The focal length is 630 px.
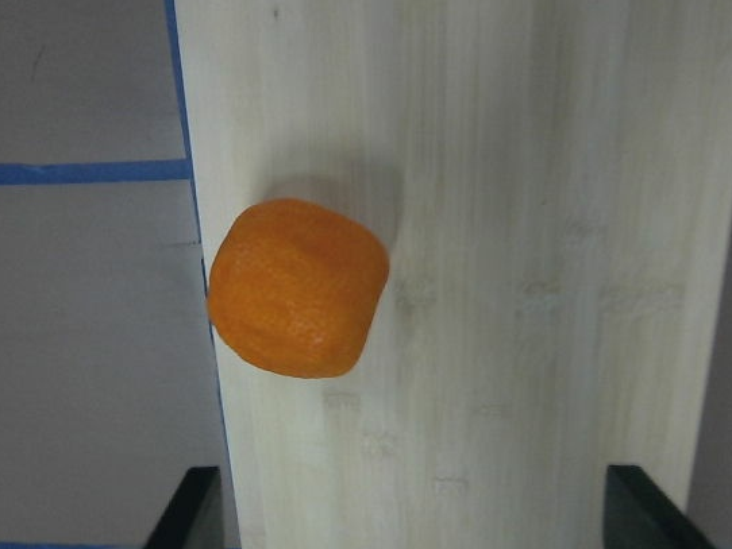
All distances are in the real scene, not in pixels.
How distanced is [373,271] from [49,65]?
0.592ft

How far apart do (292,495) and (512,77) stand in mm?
245

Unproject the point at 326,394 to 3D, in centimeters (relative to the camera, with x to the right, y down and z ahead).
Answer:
(-2.1, 6.2, 32.5)

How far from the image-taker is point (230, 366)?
0.325 m

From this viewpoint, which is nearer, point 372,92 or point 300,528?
point 372,92

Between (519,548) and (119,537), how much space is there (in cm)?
23.8

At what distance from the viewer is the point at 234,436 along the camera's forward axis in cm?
33.9

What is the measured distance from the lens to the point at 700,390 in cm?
31.2

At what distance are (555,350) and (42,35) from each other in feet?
0.923

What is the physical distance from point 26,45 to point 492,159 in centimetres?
21.8

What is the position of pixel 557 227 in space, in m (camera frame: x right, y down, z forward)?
(0.087, -0.021, 0.286)

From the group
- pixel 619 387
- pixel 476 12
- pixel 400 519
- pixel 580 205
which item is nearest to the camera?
pixel 476 12

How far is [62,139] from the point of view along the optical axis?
297 mm

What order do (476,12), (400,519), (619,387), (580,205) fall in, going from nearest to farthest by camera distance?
(476,12), (580,205), (619,387), (400,519)

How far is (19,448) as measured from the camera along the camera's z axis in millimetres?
361

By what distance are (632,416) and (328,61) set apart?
22.7cm

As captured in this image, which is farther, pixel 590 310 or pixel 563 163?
pixel 590 310

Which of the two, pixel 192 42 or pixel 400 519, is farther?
pixel 400 519

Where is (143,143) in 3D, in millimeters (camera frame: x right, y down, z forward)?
(-105, -62, 295)

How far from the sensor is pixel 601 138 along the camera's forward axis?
27.2 cm

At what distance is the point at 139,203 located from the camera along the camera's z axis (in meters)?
0.305

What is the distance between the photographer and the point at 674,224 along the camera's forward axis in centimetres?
28.4

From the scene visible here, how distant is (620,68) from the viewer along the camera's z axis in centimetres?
26.3
